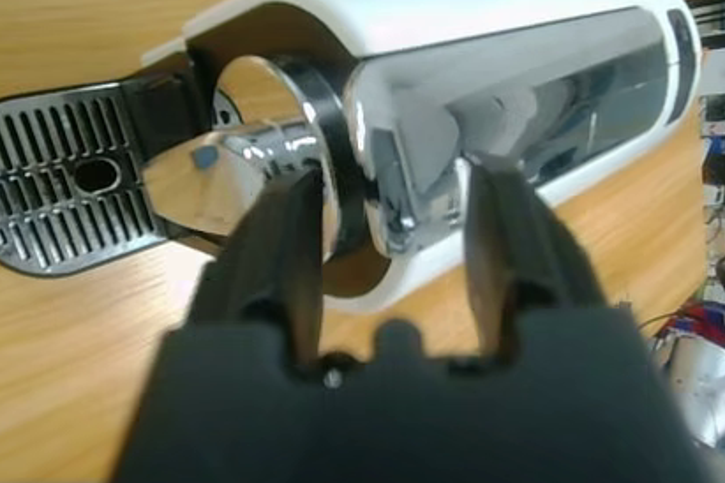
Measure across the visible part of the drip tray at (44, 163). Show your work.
Real span ≈ 8.3 cm
Edge pixels: (26, 96), (80, 269)
Apparent span = √((80 - 26)² + (269 - 96)²) = 181 px
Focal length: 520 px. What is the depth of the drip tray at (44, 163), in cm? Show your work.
Distance from the camera = focal length · real span / apparent span = 520 · 8.3 / 181 = 23.8 cm
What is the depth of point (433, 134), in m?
0.141
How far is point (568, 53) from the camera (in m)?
0.176
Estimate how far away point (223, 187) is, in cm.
13.9
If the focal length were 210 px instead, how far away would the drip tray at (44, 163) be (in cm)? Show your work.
Distance from the camera = focal length · real span / apparent span = 210 · 8.3 / 181 = 9.6 cm
